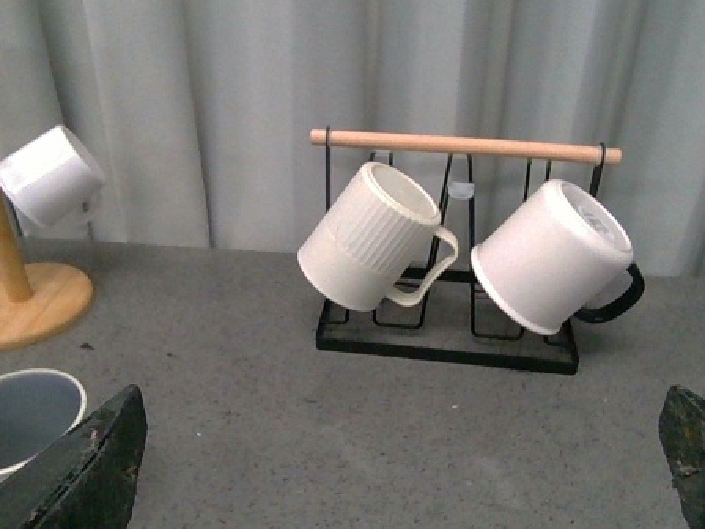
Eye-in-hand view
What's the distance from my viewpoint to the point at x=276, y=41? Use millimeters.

around 576 millimeters

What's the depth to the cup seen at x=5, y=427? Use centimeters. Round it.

around 38 centimeters

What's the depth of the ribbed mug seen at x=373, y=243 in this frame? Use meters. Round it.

around 0.47 meters

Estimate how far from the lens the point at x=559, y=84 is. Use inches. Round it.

around 23 inches

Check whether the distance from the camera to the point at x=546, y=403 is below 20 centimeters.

no

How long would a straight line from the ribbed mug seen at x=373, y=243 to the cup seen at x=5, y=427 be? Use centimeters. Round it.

around 28 centimeters

